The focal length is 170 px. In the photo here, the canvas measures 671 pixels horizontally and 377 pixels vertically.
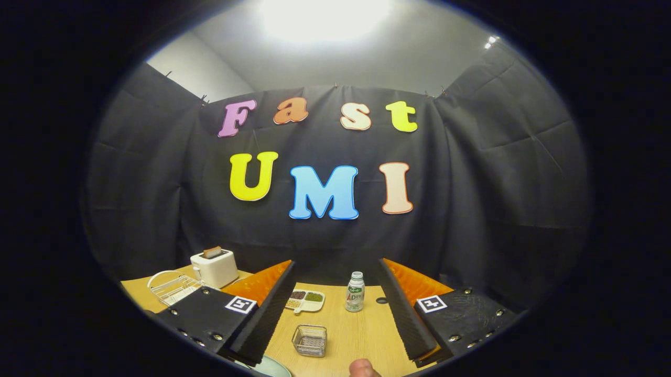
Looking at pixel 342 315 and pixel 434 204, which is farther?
pixel 434 204

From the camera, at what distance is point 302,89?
87.4cm

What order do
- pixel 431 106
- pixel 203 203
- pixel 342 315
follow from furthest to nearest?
pixel 431 106 > pixel 203 203 > pixel 342 315

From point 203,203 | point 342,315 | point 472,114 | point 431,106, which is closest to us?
point 342,315

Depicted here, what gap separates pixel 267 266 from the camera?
0.79 m

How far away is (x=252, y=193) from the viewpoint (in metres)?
0.82

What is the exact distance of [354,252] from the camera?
80.9cm

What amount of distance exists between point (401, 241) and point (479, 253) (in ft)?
1.37

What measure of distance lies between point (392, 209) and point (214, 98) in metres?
1.88

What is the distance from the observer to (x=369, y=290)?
63.8cm

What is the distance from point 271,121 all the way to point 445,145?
1.02 m

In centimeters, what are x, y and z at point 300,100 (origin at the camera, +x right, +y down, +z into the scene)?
(-23.8, -65.6, 86.5)

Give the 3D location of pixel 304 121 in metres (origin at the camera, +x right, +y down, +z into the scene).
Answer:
(-0.196, -0.470, 0.855)

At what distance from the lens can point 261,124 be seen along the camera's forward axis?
0.85 m

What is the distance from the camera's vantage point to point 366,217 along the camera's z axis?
824 millimetres

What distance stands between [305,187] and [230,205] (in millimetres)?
447

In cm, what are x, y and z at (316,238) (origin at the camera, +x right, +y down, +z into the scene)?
(-11.5, 24.4, 81.6)

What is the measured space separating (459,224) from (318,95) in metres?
1.14

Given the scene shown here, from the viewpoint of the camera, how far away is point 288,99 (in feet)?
2.84

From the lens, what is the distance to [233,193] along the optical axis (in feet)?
2.67

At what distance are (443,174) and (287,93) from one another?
1086mm

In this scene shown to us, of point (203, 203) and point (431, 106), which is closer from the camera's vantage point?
point (203, 203)
